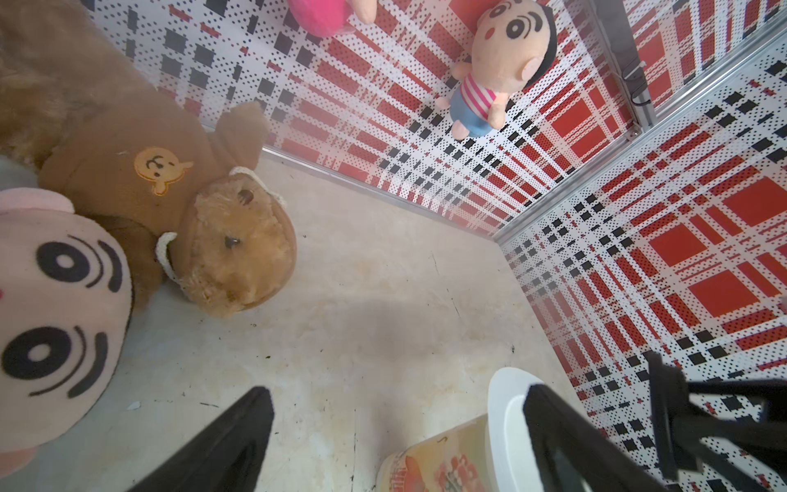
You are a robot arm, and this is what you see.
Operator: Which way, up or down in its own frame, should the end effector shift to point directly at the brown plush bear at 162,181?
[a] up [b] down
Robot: a
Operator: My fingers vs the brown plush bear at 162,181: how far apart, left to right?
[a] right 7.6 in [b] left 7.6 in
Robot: b
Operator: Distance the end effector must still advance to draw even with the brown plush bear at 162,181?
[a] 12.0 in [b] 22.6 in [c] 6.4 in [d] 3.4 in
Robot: c
